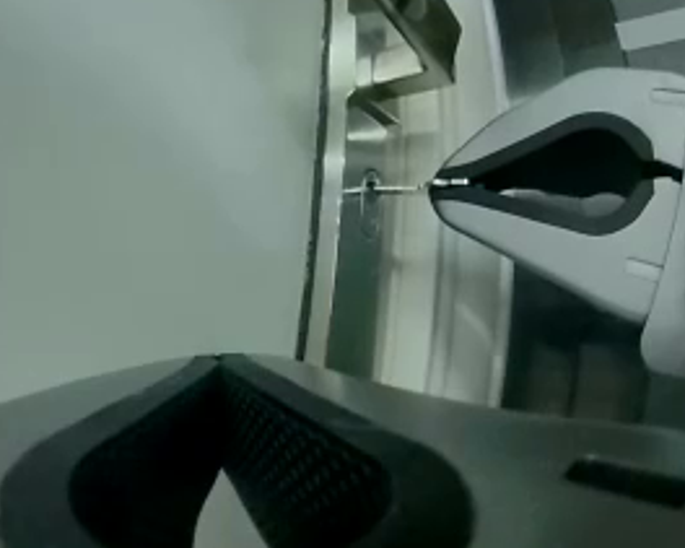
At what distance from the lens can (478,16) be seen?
0.31m

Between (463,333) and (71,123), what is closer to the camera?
(71,123)

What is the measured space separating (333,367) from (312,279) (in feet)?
0.15

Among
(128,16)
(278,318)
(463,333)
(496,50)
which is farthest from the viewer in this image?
(496,50)

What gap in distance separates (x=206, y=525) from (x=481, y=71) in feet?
1.15

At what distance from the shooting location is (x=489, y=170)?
172 millimetres

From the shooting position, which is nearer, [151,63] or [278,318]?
[151,63]

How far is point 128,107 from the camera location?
0.338 ft

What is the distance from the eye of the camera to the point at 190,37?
0.393 ft

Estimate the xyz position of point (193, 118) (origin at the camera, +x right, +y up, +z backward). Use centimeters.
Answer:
(-5.2, 5.6, -12.6)

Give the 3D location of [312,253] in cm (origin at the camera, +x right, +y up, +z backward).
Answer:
(-1.4, 1.0, -19.4)

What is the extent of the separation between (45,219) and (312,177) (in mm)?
130

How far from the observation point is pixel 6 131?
72mm

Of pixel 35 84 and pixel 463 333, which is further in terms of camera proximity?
pixel 463 333

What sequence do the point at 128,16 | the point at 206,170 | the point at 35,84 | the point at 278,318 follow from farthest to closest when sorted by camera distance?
the point at 278,318
the point at 206,170
the point at 128,16
the point at 35,84

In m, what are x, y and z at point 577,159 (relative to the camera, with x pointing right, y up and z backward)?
(0.107, 0.044, -0.169)

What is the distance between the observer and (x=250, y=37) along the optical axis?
0.15m

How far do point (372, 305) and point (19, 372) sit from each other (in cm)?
17.5

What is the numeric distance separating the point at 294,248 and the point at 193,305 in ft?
0.20

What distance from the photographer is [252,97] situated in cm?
15.1

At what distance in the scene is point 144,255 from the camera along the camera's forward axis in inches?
4.58

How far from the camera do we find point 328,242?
0.639 ft

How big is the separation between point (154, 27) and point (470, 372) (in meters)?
0.29
